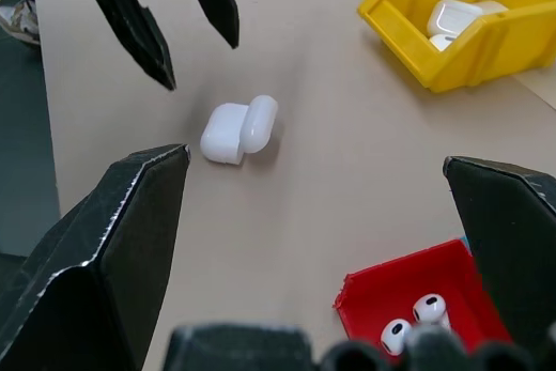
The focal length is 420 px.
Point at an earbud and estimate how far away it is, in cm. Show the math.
Pixel: (430, 307)
Edges: (413, 311), (446, 311)
Size in the image = 446 - 413 = 33 px
Actual size ≈ 1.7 cm
Depth = focal length × actual size / size in the image = 420 × 1.7 / 33 = 21.6 cm
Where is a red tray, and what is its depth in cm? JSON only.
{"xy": [377, 294], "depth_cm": 23.2}
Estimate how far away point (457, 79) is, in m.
0.344
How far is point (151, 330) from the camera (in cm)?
7.2
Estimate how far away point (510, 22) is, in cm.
31.0
